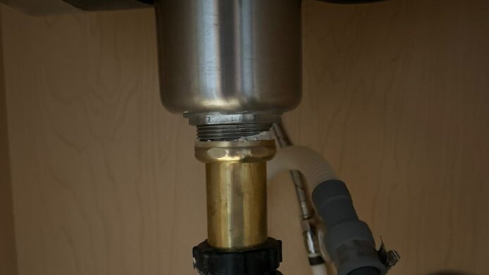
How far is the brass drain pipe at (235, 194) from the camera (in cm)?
53.3
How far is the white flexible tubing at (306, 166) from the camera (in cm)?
69.4
